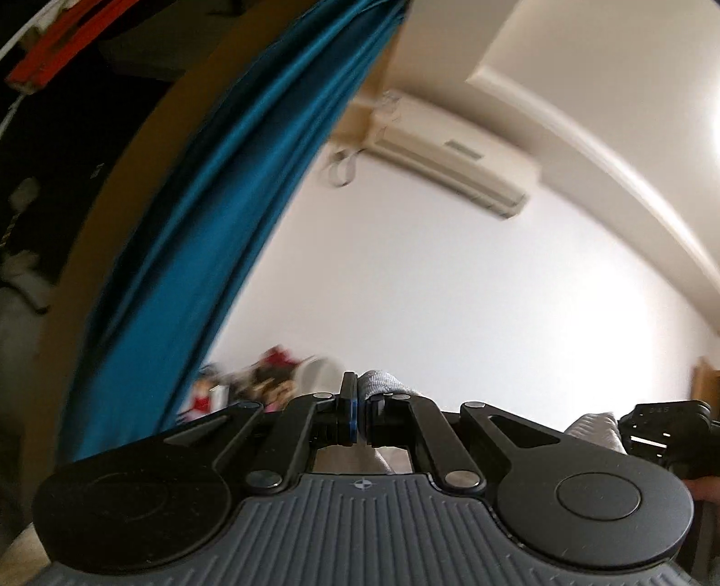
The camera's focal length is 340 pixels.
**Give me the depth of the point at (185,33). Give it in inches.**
64.0 inches

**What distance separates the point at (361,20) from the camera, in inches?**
27.4 inches

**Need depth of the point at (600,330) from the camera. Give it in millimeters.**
1495 millimeters

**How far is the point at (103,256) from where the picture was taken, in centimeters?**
110.4 centimeters

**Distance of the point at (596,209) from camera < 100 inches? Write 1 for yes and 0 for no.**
1

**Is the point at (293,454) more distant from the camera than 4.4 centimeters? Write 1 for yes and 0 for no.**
1

